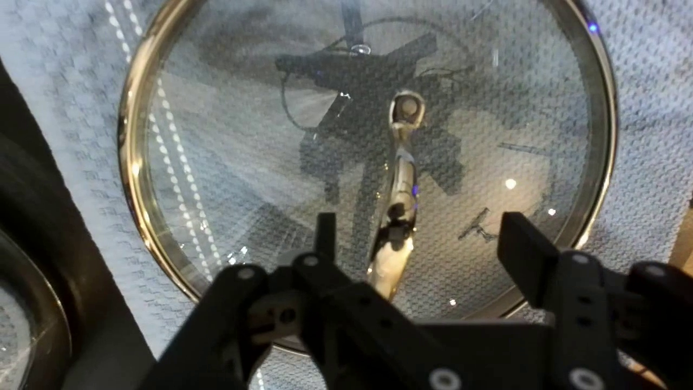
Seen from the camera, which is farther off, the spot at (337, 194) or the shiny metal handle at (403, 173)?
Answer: spot at (337, 194)
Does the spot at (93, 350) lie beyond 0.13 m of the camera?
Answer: yes
